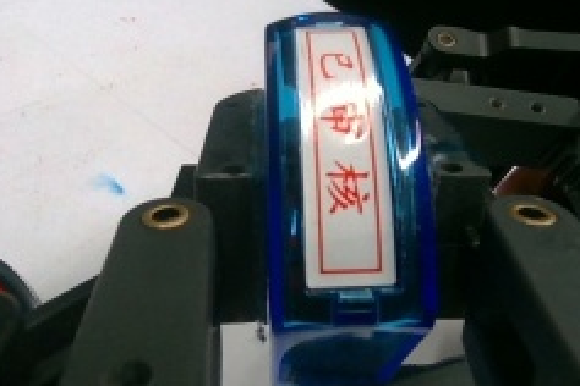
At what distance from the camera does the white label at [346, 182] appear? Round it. about 0.08 meters
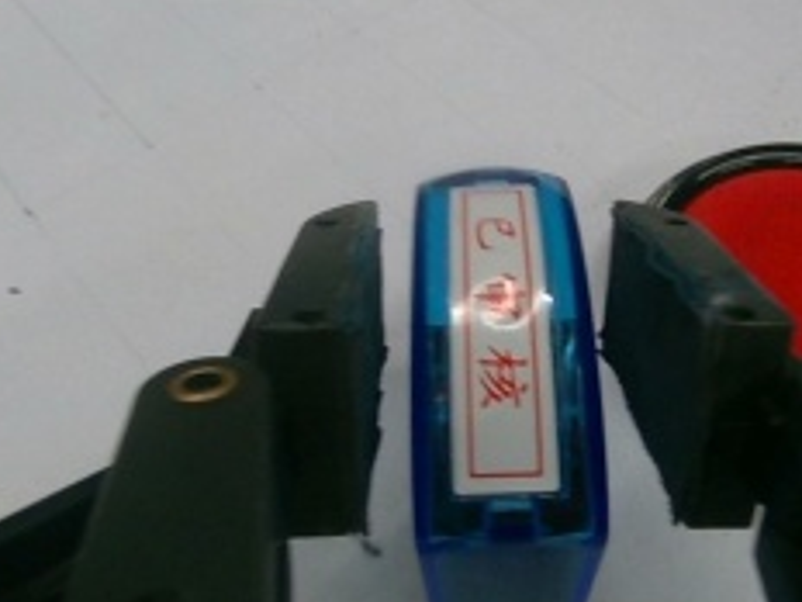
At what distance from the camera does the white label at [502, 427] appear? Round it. about 0.08 meters
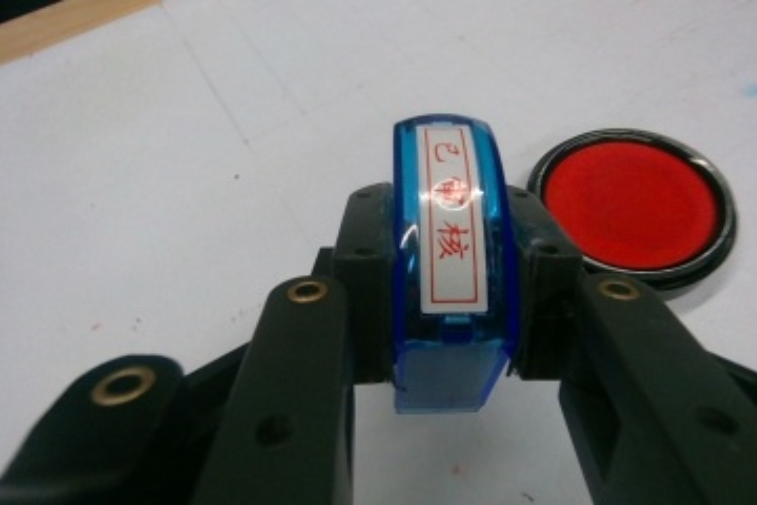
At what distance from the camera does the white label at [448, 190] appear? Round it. about 0.09 meters
